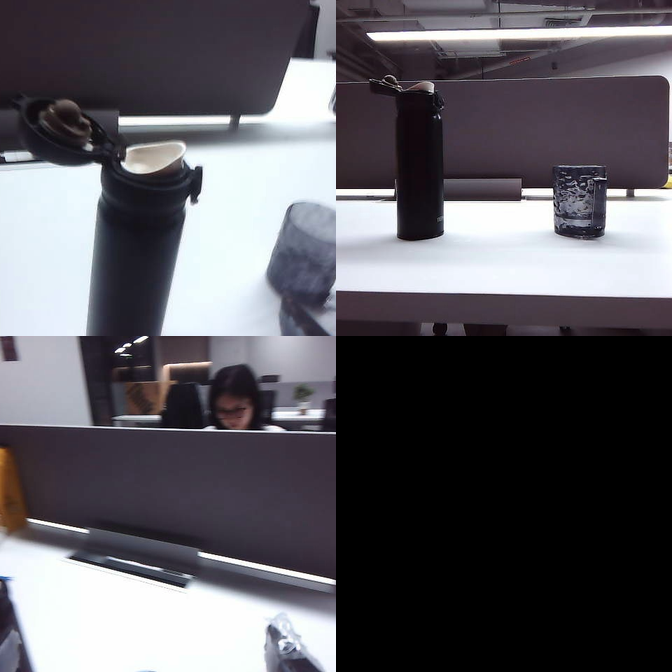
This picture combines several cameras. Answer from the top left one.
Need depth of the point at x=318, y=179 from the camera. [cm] Approximately 72.3 centimetres.
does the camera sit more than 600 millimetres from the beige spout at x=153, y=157 no
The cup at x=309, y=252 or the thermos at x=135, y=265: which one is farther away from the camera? The more distant is the cup.
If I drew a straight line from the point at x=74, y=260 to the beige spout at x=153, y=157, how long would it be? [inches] My estimate is 9.3 inches.
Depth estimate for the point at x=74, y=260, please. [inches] That's 17.1 inches.
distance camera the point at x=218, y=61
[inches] 30.9 inches, roughly.
